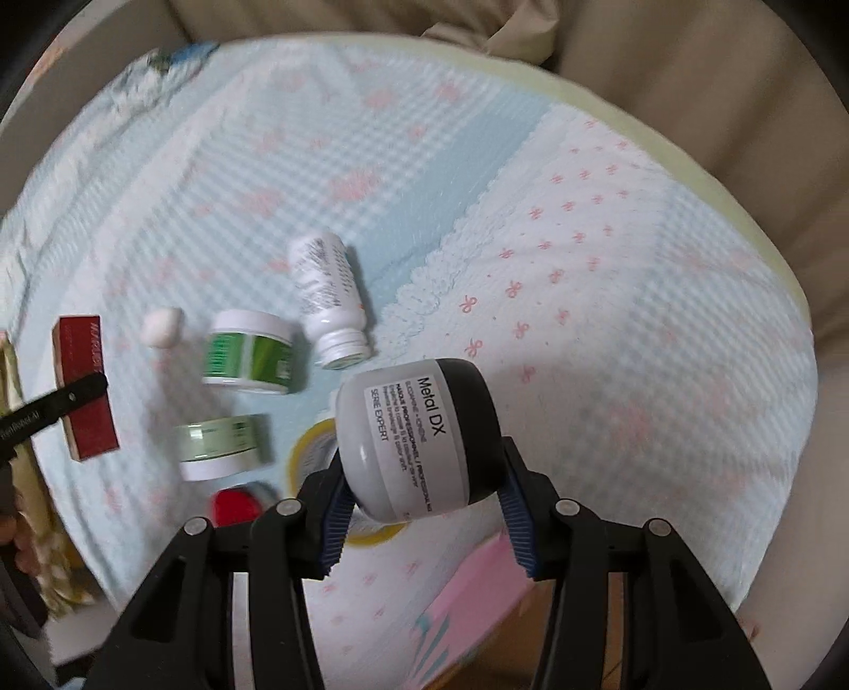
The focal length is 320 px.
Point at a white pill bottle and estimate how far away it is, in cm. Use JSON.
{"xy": [331, 305], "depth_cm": 22.4}
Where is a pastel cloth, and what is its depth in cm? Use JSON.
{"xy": [643, 355], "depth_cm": 23.6}
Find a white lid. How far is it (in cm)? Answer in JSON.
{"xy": [234, 319], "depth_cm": 20.2}
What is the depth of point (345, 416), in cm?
9.4
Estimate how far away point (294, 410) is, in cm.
24.2
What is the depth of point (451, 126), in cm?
29.1
